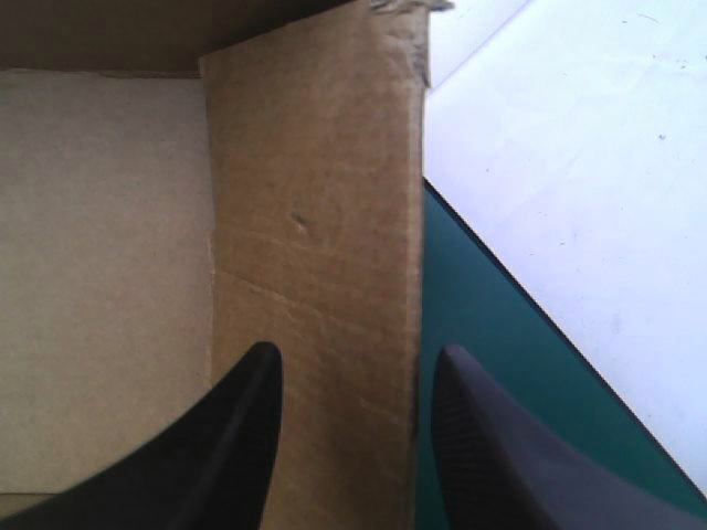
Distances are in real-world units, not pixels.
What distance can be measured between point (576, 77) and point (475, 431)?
22.1 cm

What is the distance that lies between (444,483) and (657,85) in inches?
9.18

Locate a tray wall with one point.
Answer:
(319, 166)

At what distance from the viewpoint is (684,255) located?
26.8 cm

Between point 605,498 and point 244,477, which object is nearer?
point 605,498

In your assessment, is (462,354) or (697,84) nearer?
(462,354)

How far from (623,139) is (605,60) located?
0.039 meters

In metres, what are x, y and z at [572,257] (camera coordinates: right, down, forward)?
(0.108, 0.009, 0.268)

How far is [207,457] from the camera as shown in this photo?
7.5 cm

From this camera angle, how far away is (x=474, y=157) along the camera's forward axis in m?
0.264

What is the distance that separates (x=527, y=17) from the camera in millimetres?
259

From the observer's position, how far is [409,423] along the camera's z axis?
0.114 m

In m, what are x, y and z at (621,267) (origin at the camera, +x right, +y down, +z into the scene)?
(0.132, 0.014, 0.269)

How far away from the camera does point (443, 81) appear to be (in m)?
0.261

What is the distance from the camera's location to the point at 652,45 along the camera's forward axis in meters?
0.261

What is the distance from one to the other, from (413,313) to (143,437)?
0.571ft

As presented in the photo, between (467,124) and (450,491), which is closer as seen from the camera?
(450,491)

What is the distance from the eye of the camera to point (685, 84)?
26.2 centimetres
